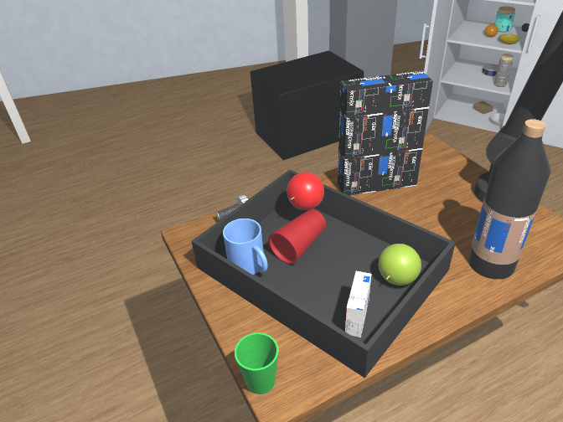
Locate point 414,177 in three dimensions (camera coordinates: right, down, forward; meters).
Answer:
(0.312, -0.080, 1.155)

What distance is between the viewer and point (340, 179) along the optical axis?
1158 mm

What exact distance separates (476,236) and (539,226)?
218mm

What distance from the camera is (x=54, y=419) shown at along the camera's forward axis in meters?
1.471

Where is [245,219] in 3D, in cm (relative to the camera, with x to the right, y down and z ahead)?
(-7.2, 1.7, 97.0)

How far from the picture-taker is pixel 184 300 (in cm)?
180.5

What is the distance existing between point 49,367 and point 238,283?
41.26 inches

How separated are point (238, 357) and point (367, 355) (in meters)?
0.197

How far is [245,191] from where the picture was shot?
7.537 feet

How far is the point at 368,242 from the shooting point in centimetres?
102.8

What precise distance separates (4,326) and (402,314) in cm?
153.1

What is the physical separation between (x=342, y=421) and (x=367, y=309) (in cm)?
68.3

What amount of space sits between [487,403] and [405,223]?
0.810 meters

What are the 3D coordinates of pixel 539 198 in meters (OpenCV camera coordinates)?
(0.435, -0.021, 0.826)

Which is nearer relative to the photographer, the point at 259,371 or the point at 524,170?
the point at 259,371

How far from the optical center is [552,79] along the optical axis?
2.958 feet

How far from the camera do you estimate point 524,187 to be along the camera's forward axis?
0.798 m

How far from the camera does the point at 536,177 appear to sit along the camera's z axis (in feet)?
2.583

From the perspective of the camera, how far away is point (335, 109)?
2.452 meters

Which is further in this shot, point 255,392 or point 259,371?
point 255,392
